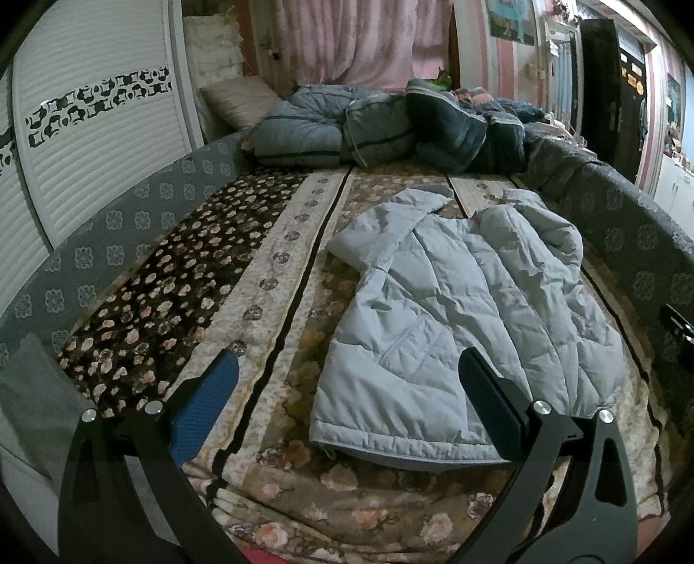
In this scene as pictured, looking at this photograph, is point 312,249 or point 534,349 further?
point 312,249

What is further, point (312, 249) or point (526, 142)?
point (526, 142)

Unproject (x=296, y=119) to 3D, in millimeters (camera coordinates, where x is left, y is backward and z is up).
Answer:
(246, -1151, 788)

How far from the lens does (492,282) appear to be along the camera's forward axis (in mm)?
460

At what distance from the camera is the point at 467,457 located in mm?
222

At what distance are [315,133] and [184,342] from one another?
3.512ft

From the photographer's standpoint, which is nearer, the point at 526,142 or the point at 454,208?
the point at 454,208

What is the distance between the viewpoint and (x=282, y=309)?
532 millimetres

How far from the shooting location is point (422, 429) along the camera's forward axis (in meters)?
0.25

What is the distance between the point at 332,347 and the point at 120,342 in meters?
0.55

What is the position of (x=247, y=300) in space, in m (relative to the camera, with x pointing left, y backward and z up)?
(0.220, -0.566, -0.050)

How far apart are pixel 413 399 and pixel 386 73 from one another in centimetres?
214.4

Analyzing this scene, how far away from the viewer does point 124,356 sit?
437 mm

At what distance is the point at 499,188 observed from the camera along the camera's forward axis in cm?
88.5

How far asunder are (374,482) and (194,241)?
86.5cm

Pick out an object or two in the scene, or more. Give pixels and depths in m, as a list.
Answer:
- pale blue padded jacket (469, 321): 0.391 m
- floral blanket (243, 304): 0.555 m

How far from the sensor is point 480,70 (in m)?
1.40

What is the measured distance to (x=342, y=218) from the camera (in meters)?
0.81
